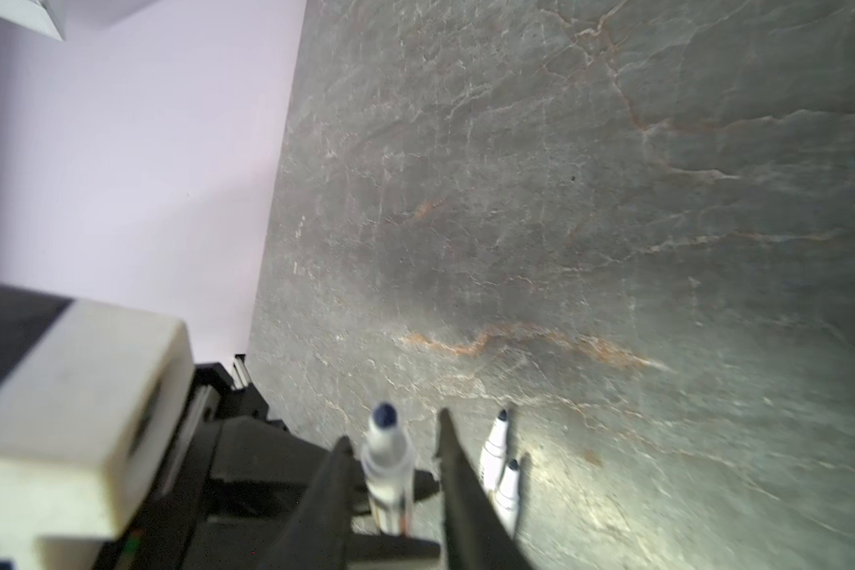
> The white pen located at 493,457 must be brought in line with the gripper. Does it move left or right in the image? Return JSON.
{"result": "left"}
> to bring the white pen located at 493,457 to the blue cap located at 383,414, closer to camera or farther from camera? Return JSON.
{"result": "closer"}
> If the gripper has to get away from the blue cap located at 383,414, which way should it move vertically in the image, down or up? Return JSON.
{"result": "down"}
